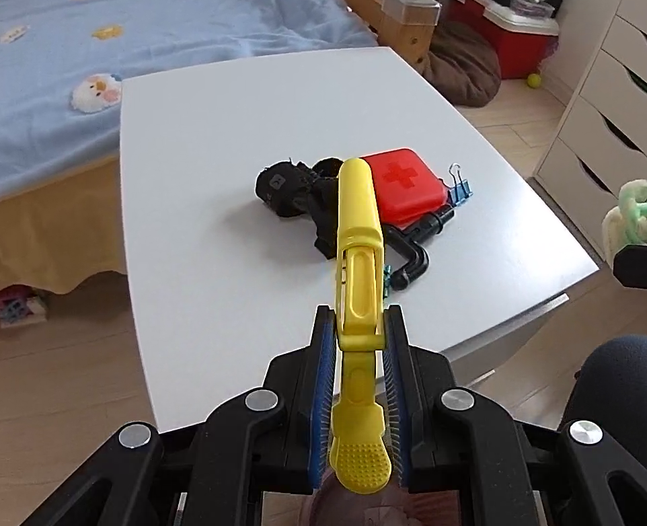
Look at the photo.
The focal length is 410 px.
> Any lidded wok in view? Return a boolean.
False
> I need to know which of the white table at (221, 114) and the point at (300, 4) is farther from the camera.
The point at (300, 4)
> What's the distance from my viewpoint to the brown cushion, in metres?
Around 1.316 m
> Locate a red cooler and estimate the distance from the camera (metres).
(510, 27), 1.237 m
> Find the depth of the yellow plastic clip. Report lengths in metres.
Around 0.119 m
